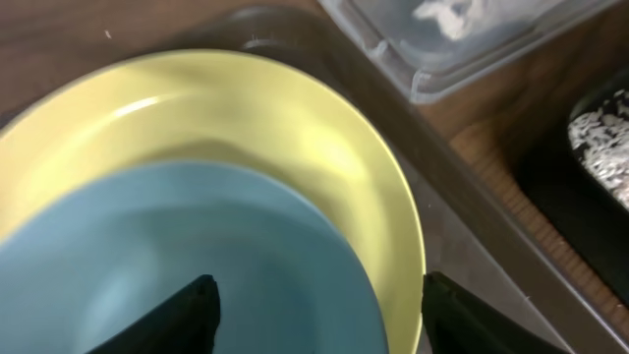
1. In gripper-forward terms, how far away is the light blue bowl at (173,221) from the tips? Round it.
0.05 metres
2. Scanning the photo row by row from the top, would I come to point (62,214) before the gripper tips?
yes
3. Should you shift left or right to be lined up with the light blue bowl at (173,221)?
left
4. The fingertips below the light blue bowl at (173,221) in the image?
yes
